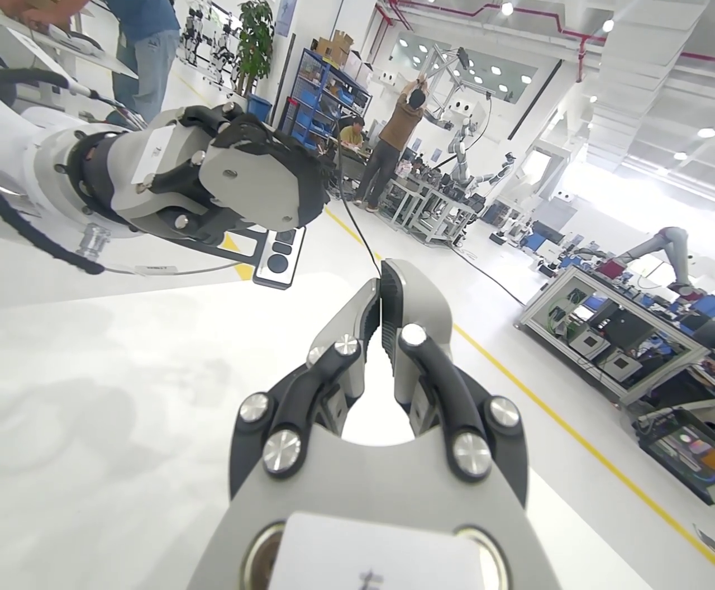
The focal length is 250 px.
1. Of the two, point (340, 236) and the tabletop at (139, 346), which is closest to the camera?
The tabletop at (139, 346), I think.
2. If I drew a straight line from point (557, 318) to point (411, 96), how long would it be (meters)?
It comes to 3.194 m.
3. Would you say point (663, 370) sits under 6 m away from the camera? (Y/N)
Y
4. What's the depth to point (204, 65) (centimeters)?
About 503.5 cm from the camera.
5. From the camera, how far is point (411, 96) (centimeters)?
Estimated at 306.9 cm.
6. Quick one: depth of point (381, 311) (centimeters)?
Looks like 11.5 cm.
